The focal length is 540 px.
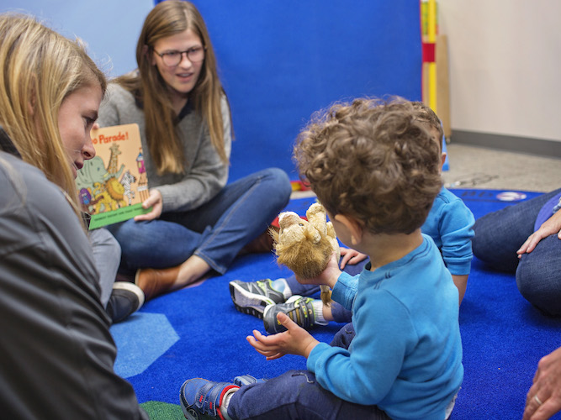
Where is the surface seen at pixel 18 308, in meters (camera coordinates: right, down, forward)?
(-0.25, 0.10, 0.53)

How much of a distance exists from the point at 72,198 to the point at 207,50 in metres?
1.13

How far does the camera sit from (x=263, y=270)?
1.80m

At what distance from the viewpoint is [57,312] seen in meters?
0.56

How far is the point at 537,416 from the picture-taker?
750 millimetres

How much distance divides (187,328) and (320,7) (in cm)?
189

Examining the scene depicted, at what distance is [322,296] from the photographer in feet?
3.85

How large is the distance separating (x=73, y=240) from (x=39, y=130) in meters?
0.21

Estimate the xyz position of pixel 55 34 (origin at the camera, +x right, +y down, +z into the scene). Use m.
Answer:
(-0.32, -0.25, 0.77)

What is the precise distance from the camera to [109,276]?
1545 mm

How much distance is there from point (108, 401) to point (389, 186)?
1.40 feet

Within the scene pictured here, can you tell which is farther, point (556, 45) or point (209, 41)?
point (556, 45)

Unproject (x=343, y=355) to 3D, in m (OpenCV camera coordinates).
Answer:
(0.10, 0.22, 0.82)

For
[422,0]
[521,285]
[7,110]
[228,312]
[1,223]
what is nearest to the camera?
[1,223]

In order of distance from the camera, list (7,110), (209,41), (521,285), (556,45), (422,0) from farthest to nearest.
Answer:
(422,0), (556,45), (209,41), (521,285), (7,110)

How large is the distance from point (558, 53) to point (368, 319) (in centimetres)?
255

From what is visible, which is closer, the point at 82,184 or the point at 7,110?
the point at 7,110

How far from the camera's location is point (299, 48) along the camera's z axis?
2.73 meters

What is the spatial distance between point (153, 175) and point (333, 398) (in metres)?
1.30

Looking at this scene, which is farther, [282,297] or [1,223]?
[282,297]

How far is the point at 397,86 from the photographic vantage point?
2948 millimetres

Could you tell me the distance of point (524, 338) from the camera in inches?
48.2

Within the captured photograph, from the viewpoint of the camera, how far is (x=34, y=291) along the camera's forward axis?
54 centimetres
